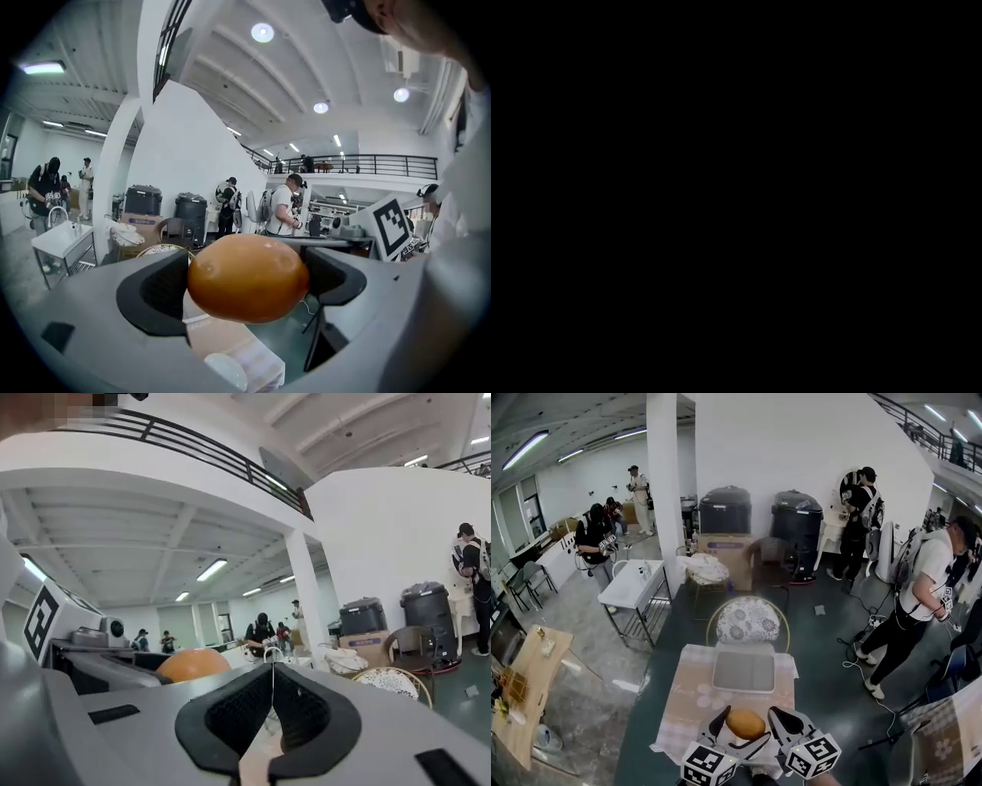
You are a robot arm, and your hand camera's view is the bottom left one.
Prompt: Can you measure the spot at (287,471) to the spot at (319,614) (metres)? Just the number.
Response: 4.975

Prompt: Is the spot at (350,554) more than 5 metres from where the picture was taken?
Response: No.

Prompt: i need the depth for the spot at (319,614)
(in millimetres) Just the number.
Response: 1813

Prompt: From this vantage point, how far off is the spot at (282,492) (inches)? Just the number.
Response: 103.9

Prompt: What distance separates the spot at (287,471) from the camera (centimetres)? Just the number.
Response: 423.7

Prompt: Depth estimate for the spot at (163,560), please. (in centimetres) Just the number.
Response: 252.2

